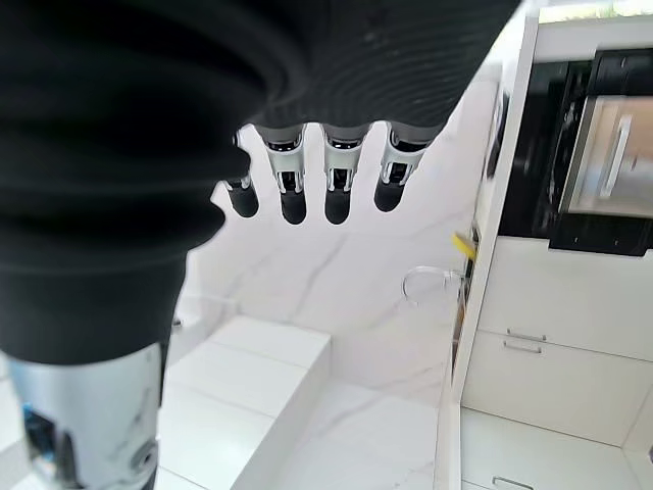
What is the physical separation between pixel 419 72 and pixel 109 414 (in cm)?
10.4

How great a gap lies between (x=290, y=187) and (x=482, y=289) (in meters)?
1.31

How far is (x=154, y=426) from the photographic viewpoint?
0.280 ft

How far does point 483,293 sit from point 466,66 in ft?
4.52

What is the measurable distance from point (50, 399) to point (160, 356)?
0.02m

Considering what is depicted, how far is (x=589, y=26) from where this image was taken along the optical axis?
881mm

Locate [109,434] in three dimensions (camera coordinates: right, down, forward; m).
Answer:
(-0.045, 0.038, 0.073)

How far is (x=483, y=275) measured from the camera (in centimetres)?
124.9

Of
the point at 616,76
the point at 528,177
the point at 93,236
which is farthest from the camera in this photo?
the point at 528,177

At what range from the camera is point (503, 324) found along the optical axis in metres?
1.31

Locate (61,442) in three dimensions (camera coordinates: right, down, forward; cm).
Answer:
(-5.4, 3.9, 7.0)

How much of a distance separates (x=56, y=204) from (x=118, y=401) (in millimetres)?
45

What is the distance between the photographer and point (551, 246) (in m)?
1.11

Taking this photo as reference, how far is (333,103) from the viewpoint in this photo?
8.4 cm

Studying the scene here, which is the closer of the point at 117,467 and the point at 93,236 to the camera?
the point at 93,236

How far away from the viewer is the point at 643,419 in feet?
3.95

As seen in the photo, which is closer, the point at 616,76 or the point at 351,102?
the point at 351,102

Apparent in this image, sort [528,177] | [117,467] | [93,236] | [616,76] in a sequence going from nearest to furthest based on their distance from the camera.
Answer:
[93,236] → [117,467] → [616,76] → [528,177]

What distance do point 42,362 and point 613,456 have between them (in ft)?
6.42

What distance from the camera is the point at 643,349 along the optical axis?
44.58 inches

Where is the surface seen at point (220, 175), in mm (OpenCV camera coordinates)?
(-19, -19, 69)

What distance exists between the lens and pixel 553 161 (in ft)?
3.35

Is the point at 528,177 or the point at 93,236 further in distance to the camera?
the point at 528,177
